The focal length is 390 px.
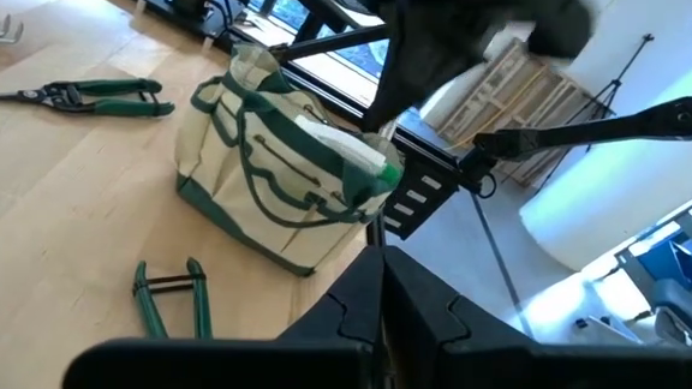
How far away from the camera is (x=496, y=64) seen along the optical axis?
3.26 m

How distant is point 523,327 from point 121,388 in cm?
261.0

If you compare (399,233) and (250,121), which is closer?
(250,121)

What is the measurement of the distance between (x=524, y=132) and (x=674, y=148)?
107.18 inches

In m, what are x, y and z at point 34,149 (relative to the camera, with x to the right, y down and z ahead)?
(-0.269, -0.039, 0.330)

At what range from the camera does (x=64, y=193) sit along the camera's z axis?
0.32 meters

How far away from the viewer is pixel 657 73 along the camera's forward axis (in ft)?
9.94

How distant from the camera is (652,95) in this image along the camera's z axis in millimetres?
3051

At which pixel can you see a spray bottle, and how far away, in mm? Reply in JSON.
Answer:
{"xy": [357, 155], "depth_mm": 305}

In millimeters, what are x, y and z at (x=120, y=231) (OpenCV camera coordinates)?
(-190, 31, 324)

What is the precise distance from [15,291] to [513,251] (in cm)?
311.7

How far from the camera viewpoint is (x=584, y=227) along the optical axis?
10.167 feet

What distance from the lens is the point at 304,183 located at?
0.32m

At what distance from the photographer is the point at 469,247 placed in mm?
2597

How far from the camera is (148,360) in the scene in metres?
0.04

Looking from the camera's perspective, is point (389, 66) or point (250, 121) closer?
point (389, 66)

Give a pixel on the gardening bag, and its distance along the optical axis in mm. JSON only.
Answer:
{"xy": [285, 179], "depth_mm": 321}

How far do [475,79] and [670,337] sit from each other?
2264 mm

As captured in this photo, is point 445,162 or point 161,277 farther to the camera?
point 445,162
